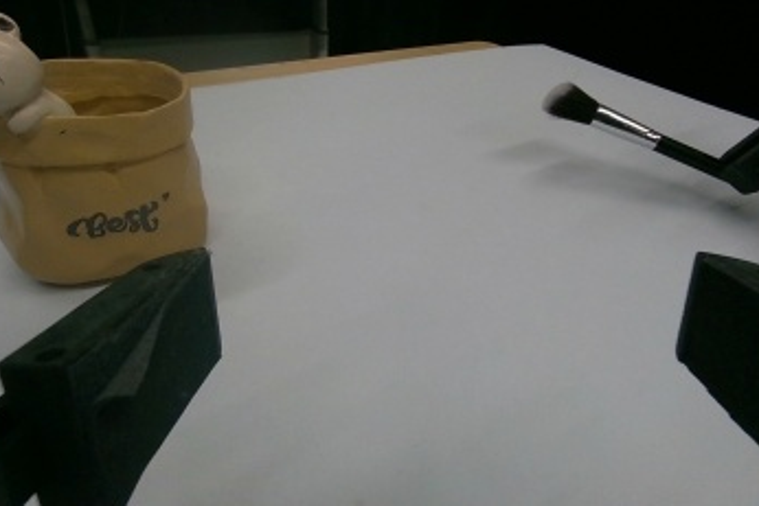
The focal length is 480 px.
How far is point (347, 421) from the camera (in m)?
0.17
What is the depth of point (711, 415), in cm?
19.1
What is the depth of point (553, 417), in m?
0.18
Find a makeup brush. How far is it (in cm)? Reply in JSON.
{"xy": [571, 106], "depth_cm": 32.6}
